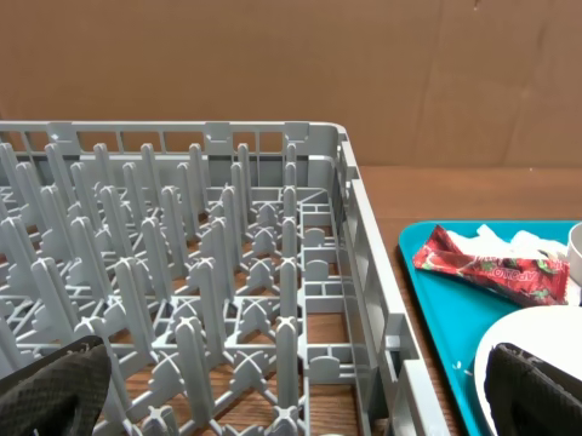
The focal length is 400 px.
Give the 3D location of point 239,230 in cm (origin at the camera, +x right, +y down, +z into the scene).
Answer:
(-4.8, 1.2, 37.5)

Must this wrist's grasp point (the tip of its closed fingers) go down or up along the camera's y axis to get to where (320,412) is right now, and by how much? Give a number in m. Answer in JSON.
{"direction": "down", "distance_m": 0.091}

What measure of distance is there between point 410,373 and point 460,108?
501 millimetres

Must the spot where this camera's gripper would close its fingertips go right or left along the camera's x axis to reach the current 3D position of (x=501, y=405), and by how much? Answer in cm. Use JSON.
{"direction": "right", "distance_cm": 4.7}

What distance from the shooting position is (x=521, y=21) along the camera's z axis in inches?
19.84

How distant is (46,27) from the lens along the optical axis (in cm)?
52.4

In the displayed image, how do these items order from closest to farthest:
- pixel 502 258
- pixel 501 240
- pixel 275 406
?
pixel 275 406
pixel 502 258
pixel 501 240

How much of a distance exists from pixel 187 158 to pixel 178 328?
1.023 ft

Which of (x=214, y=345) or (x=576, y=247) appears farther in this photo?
(x=576, y=247)

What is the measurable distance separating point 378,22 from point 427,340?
40.5 centimetres

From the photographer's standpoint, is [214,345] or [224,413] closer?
[224,413]

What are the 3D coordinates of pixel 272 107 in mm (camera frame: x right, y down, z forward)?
(-27, -160, 571)

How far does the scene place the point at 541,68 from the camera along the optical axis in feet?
1.75

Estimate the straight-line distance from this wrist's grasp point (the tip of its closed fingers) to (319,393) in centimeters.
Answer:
18.9

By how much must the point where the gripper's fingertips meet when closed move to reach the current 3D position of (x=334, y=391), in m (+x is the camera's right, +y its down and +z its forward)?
(0.028, 0.084, 0.170)

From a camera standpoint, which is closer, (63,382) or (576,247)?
(63,382)

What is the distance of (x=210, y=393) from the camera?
0.23m

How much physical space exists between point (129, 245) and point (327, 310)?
0.19 m

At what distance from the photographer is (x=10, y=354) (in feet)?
0.72

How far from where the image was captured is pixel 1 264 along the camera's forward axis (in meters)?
0.37

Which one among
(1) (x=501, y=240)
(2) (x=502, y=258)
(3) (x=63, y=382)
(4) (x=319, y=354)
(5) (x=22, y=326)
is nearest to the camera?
(3) (x=63, y=382)

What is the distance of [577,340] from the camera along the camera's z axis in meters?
0.29

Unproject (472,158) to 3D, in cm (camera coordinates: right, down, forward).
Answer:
(28.3, -9.4, 60.6)

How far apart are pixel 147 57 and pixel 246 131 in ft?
0.65

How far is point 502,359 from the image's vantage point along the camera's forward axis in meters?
0.09

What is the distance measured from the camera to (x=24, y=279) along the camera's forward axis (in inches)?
13.68

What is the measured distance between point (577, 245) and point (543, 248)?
0.107 feet
